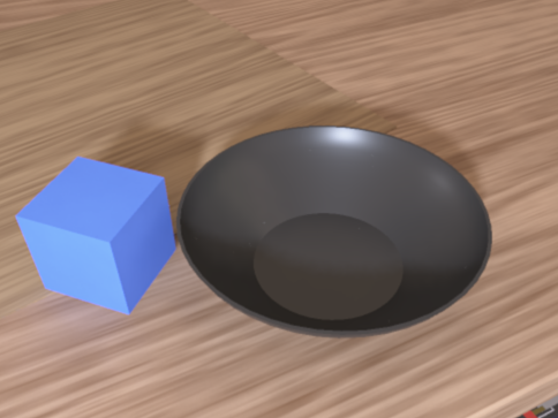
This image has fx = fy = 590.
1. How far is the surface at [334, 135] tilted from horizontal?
62 deg
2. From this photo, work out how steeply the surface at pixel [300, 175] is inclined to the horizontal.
42 deg
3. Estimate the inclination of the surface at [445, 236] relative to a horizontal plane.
44 deg
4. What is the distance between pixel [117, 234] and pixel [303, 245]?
0.109 m
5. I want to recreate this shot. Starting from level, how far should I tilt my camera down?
40 deg
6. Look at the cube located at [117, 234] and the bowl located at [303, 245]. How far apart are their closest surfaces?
0.008 m
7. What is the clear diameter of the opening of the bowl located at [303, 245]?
0.154 m
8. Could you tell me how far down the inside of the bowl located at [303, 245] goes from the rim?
0.037 m
